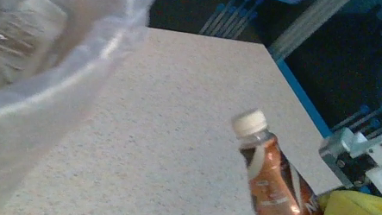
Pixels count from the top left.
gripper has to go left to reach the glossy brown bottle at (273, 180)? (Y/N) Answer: N.
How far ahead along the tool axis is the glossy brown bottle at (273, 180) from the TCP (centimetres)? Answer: 16.8 centimetres.
